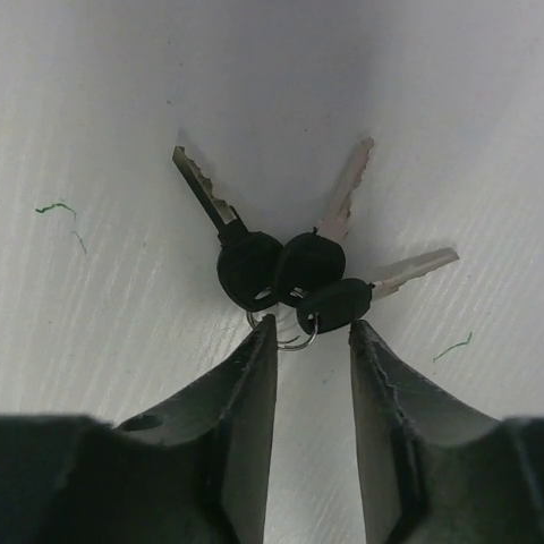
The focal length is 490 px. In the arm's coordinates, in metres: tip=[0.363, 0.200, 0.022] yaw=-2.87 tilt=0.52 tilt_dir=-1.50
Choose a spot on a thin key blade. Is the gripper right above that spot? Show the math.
Thin key blade: at (332, 226)
Going straight down, the gripper lands at: (313, 328)
Error right in the picture ≈ 0.007 m
Error up in the picture ≈ 0.028 m
Picture right, in the arm's axes = (cos(yaw), sin(yaw)) = (cos(-2.87), sin(-2.87)) = (-0.963, -0.268)
Picture up, in the arm's axes = (-sin(yaw), cos(yaw)) = (0.268, -0.963)
Move = error right · picture right + error up · picture up = 0.007 · (-0.963, -0.268) + 0.028 · (0.268, -0.963) = (0.001, -0.029) m
Target = tip + move = (0.363, 0.200) + (0.001, -0.029) = (0.364, 0.171) m
Distance to move = √(0.001² + (-0.029)²) = 0.029 m
Lined up (within 0.02 m)? 0.029 ≥ 0.02, so no
